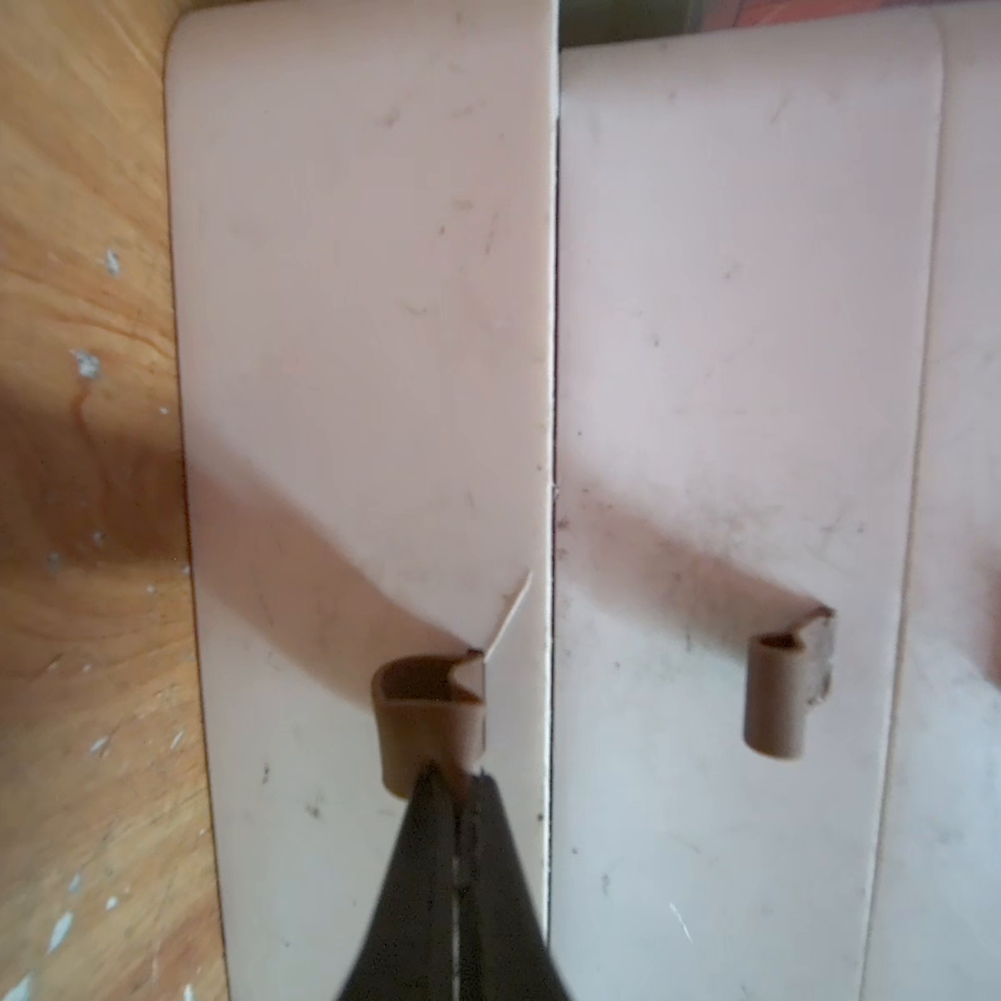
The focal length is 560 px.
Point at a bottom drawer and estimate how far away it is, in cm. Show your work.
Position in the image: (359, 347)
Endpoints: (188, 500), (550, 500)
Size in the image = 550 - 188 = 362 px
Real size: about 7.4 cm
Distance from the camera = focal length * real size / size in the image = 560 * 7.4 / 362 = 11.4 cm
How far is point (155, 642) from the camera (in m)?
0.109
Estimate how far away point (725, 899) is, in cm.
12.1
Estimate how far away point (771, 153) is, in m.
0.097
